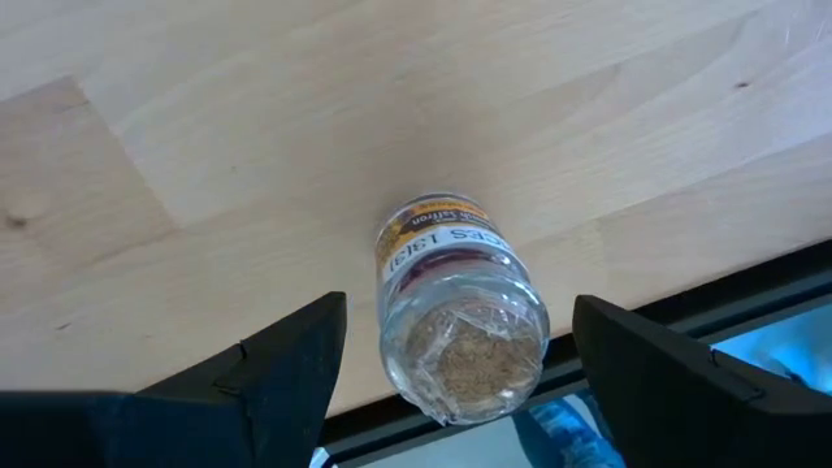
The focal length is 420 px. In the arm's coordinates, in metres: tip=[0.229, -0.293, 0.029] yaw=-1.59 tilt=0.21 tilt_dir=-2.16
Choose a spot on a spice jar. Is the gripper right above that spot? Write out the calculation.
Spice jar: pixel (454, 306)
Where the gripper would land: (458, 311)
Gap right in the picture ≈ -0.006 m
Gap up in the picture ≈ 0.016 m
Picture right, in the arm's axes = (cos(yaw), sin(yaw)) = (cos(-1.59), sin(-1.59)) = (-0.019, -1.000)
Picture up, in the arm's axes = (-sin(yaw), cos(yaw)) = (1.000, -0.019)
Move = gap right * picture right + gap up * picture up = -0.006 * (-0.019, -1.000) + 0.016 * (1.000, -0.019) = (0.016, 0.006) m
Goal = tip + move = (0.229, -0.293) + (0.016, 0.006) = (0.245, -0.287) m
Distance to move = sqrt(0.016^2 + 0.006^2) = 0.017 m
Lined up (within 0.02 m)? 0.017 < 0.02, so yes
